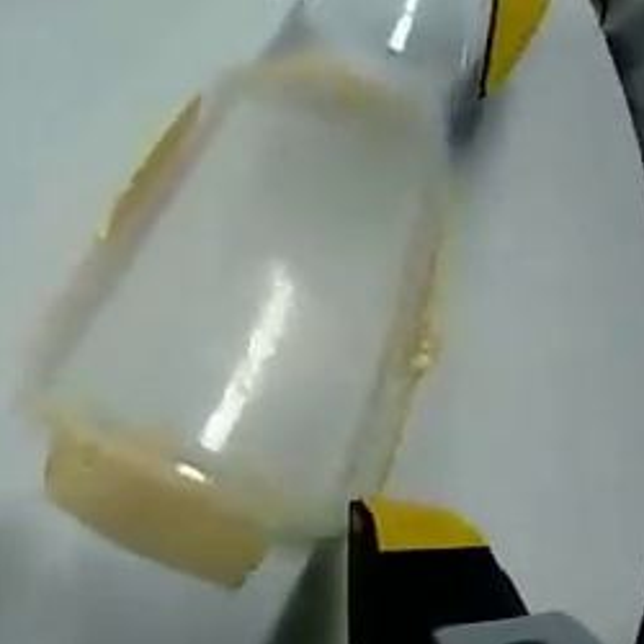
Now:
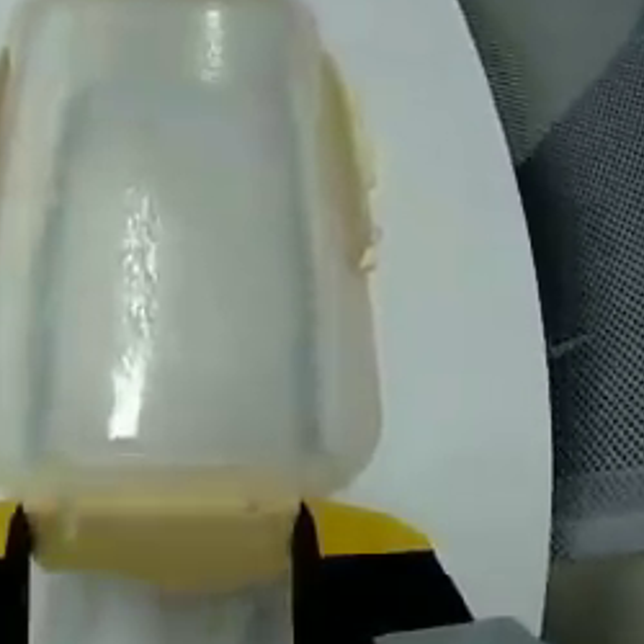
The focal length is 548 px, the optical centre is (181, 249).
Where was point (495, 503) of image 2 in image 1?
[619, 505]
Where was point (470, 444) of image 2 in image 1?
[604, 431]
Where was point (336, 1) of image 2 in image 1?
hidden
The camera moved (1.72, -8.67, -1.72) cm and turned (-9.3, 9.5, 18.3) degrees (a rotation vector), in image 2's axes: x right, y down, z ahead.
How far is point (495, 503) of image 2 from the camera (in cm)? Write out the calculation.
Same point in image 1: (619, 505)
Lens distortion: too large to triangulate
Depth by eye ≈ 17.8 cm
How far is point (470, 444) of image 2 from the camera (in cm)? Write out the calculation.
Same point in image 1: (604, 431)
Lens distortion: too large to triangulate
Depth by eye ≈ 19.0 cm
